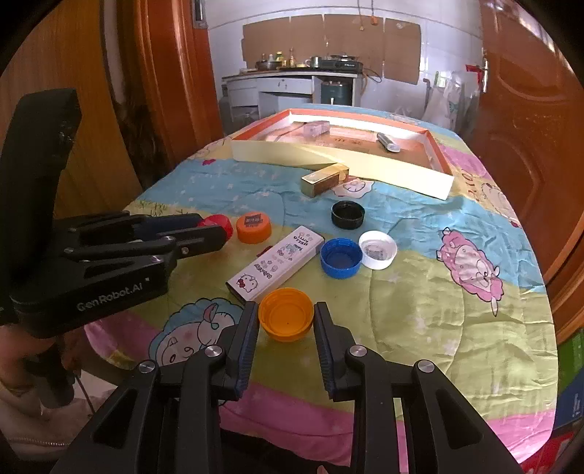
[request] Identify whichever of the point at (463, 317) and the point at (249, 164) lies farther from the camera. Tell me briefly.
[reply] The point at (249, 164), by depth.
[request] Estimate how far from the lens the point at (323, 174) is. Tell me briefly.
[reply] That's 23.4 cm.
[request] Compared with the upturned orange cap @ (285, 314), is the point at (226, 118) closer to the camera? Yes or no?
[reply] no
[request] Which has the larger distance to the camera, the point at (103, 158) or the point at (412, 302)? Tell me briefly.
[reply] The point at (103, 158) is further away.
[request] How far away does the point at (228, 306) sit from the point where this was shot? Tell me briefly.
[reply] It's 14.7 cm away.
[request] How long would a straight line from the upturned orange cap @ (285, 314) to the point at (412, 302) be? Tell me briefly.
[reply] Approximately 9.0 cm.
